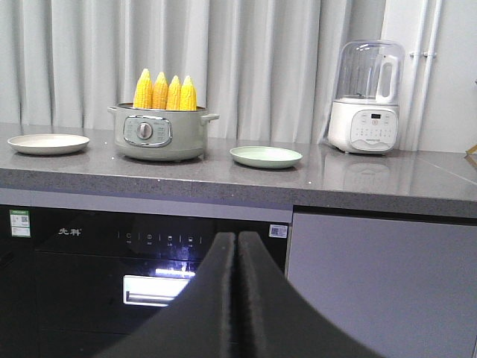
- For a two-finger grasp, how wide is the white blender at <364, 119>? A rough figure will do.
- About 202mm.
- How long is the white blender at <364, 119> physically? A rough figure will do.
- About 353mm.
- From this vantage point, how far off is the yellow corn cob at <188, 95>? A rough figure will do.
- About 1031mm.
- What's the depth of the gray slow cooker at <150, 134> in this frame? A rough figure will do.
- About 891mm.
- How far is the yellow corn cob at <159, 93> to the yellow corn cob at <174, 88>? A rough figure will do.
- About 45mm.
